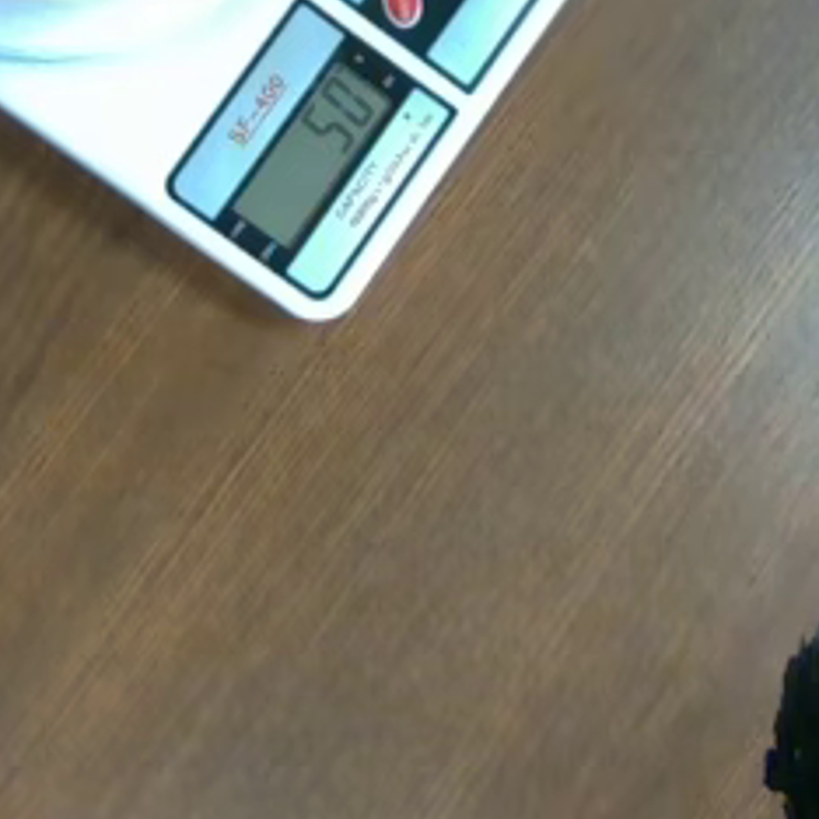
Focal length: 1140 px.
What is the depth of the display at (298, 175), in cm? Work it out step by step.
Real size ≈ 5.1 cm
Opposite edges: (259, 229), (366, 83)
Size in the image = √((366 − 259)² + (229 − 83)²) = 181 px
Distance = focal length × real size / size in the image = 1140 × 5.1 / 181 = 32.1 cm
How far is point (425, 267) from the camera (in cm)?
33.5
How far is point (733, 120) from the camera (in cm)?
34.1
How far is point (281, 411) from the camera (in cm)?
33.0
